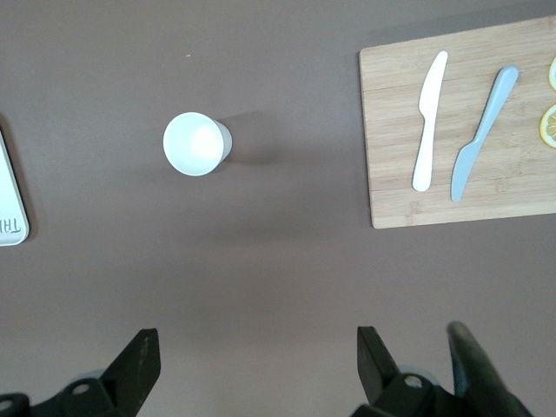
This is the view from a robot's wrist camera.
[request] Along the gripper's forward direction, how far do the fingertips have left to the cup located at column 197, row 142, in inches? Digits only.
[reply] 12.7
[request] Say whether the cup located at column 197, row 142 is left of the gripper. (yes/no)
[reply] Yes
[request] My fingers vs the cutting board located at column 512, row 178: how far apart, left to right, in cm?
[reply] 31.5 to the right
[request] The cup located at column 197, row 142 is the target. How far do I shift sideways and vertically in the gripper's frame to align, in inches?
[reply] 4.0 to the left and 4.6 up
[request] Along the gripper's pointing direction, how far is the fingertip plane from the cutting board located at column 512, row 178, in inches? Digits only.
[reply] 10.8
